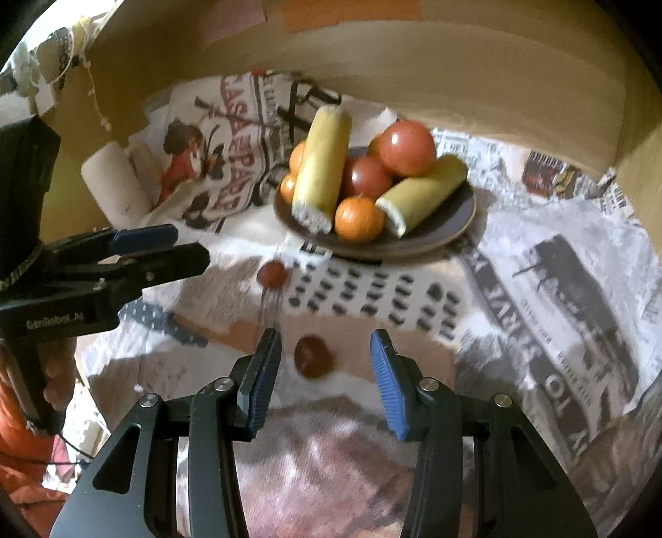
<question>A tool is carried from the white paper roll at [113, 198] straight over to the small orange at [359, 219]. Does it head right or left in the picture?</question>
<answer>Right.</answer>
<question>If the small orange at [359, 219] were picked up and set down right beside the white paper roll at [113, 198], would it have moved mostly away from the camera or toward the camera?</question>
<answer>Away from the camera.</answer>
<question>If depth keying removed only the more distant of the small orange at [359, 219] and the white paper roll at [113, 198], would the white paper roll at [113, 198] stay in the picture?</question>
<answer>No.</answer>
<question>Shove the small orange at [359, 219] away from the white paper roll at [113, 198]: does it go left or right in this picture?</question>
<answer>Right.</answer>
